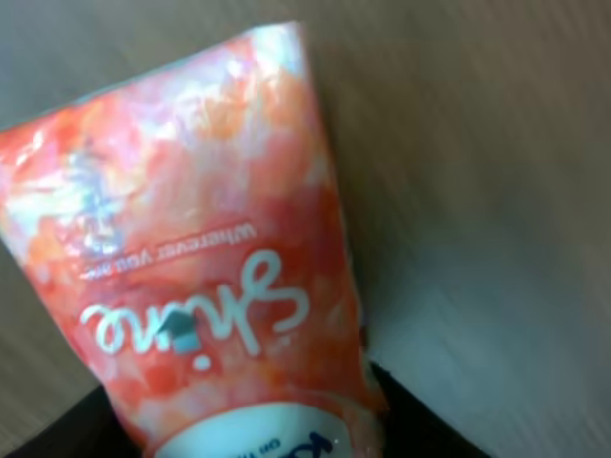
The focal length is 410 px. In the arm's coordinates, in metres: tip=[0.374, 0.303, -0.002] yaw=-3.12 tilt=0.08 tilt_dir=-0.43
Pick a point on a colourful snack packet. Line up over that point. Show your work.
Colourful snack packet: at (157, 192)
Spot straight below the gripper: (255, 351)
Error right in the image ~ -0.012 m
Error up in the image ~ 0.051 m
Image right, in the arm's axes = (cos(yaw), sin(yaw)) = (cos(-3.12), sin(-3.12)) = (-1.000, -0.022)
Image up, in the arm's axes = (-sin(yaw), cos(yaw)) = (0.022, -1.000)
Move = error right * image right + error up * image up = -0.012 * (-1.000, -0.022) + 0.051 * (0.022, -1.000) = (0.013, -0.051) m
New position = tip + move = (0.374, 0.303) + (0.013, -0.051) = (0.387, 0.252) m
Length of the move = sqrt(0.013**2 + (-0.051)**2) = 0.053 m
Lined up before the move (within 0.02 m)? 0.053 >= 0.02, so no
